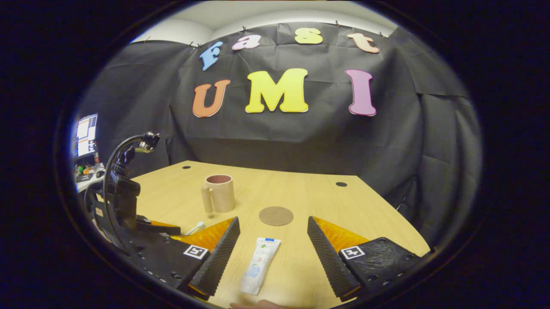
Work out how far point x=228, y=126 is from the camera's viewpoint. 71.1 centimetres.
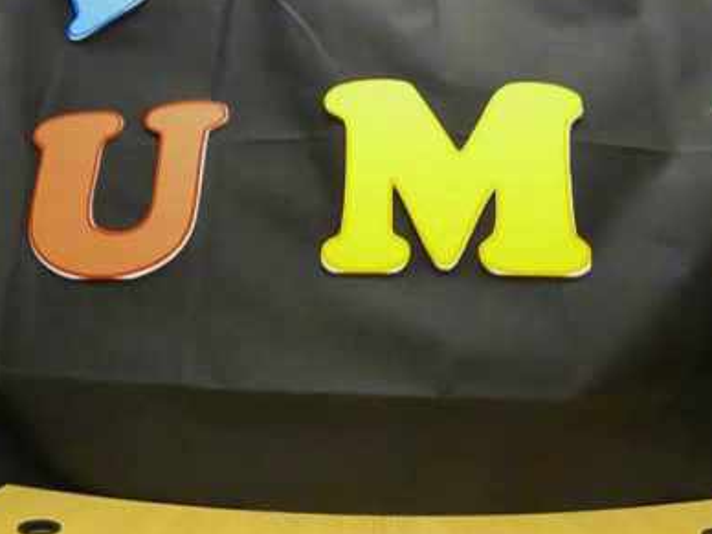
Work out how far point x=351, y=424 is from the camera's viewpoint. 65.6 centimetres.
